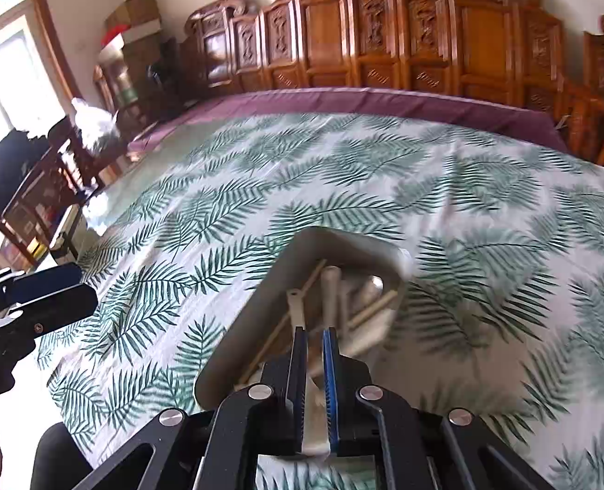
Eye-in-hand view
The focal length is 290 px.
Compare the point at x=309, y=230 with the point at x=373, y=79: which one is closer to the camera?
point at x=309, y=230

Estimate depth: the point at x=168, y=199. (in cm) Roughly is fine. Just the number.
53

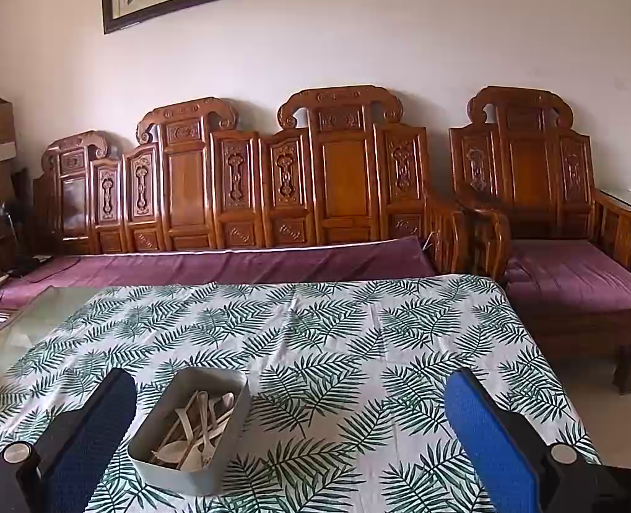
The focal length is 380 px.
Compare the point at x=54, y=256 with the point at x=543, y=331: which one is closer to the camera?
point at x=543, y=331

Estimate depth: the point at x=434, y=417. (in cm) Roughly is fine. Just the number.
50

